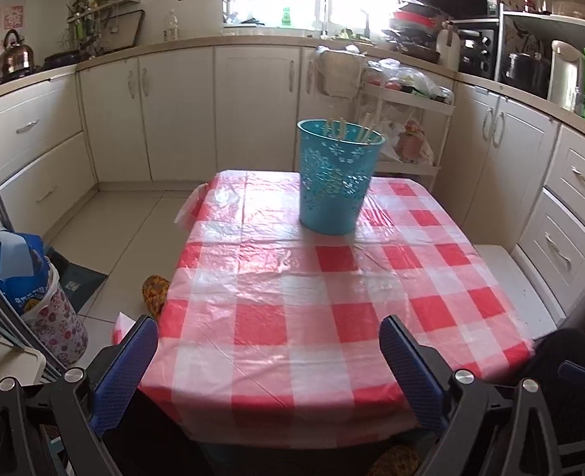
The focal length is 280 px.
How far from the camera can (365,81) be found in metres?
0.918

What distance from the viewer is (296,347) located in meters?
0.268

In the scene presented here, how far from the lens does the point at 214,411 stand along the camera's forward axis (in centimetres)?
20.8

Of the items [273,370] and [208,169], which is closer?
[273,370]

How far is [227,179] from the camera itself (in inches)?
22.40

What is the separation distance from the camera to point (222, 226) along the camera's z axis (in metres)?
0.430

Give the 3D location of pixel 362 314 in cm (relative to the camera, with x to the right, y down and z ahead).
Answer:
(8.5, 9.1, 31.4)

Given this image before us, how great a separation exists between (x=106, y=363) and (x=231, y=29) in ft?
5.936

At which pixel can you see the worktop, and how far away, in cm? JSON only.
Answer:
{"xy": [313, 307], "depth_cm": 31.8}

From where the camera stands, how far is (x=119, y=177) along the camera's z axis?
50.43 inches

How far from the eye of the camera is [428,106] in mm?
862

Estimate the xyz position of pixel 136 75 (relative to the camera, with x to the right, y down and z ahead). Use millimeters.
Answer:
(-698, -761, 959)

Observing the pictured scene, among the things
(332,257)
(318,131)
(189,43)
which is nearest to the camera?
(332,257)

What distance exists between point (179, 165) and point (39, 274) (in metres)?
0.966

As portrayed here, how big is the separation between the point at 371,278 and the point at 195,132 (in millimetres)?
1121

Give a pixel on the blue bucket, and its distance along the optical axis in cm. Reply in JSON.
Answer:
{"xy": [336, 182], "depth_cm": 37.9}

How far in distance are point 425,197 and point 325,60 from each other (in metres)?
0.682

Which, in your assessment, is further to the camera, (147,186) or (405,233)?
(147,186)

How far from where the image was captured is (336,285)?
0.352 meters
